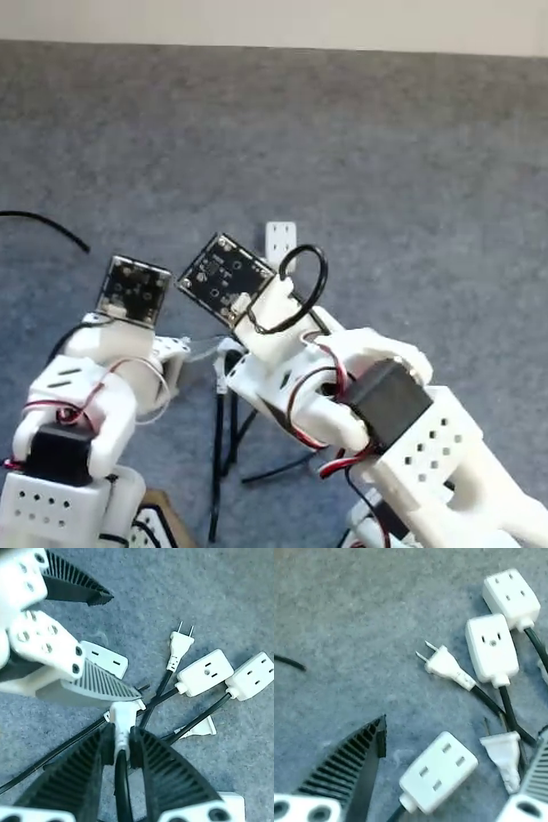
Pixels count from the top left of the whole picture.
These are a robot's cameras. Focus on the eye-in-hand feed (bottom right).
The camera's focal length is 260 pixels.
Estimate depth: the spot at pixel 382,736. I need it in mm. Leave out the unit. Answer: 121
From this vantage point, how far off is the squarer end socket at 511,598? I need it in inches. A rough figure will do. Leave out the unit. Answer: 8
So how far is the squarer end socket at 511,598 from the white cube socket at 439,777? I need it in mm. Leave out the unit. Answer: 148
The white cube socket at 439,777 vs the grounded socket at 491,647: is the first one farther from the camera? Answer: no
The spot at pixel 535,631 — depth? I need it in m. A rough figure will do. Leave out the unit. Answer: 0.22
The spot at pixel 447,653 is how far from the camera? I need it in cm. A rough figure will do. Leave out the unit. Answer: 21
